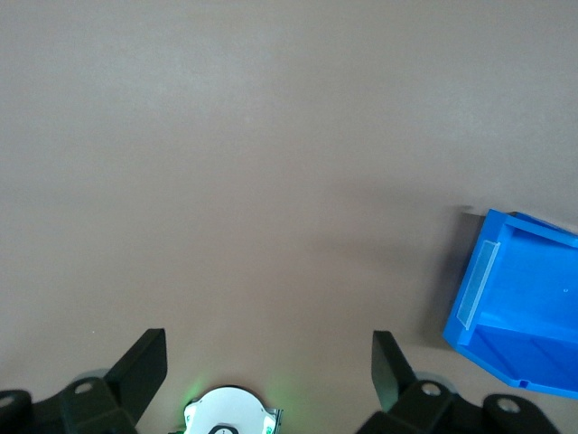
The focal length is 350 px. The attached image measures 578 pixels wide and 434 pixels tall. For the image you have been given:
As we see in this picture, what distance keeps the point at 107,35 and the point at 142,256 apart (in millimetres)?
368

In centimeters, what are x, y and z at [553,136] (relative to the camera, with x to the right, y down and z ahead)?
(42.2, -13.7, 56.0)

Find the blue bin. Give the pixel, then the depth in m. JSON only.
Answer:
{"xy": [520, 306], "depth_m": 0.638}

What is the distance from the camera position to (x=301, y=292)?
25.38 inches

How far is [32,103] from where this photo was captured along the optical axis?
1.888 feet

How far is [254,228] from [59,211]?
0.35 m

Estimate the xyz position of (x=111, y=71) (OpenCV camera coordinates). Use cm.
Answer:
(-29.0, -24.0, 55.8)

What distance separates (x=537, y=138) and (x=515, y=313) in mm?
314

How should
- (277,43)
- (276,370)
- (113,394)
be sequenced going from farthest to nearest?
(276,370)
(277,43)
(113,394)

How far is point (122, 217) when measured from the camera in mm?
619

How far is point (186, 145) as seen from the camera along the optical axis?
0.58 meters

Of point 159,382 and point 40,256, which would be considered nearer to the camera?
point 159,382

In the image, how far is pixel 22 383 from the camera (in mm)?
719

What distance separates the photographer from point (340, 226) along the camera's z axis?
0.61 meters

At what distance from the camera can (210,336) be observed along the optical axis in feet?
2.21

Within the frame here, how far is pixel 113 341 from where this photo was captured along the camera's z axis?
2.248 feet

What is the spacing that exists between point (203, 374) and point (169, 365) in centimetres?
7.1

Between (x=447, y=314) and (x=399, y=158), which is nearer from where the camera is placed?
(x=399, y=158)
